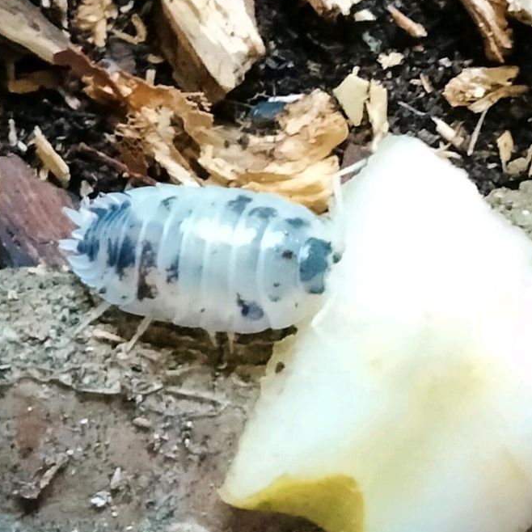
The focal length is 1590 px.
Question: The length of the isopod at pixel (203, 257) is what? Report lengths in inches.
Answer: Approx. 0.6 inches

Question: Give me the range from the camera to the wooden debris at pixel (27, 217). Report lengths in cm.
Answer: Approx. 9.5 centimetres

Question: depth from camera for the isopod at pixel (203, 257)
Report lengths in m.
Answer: Approx. 0.085 metres

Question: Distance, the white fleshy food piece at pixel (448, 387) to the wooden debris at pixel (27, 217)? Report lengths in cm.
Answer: Approx. 2.9 centimetres

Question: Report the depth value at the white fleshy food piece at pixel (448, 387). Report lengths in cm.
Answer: Approx. 8.2 centimetres

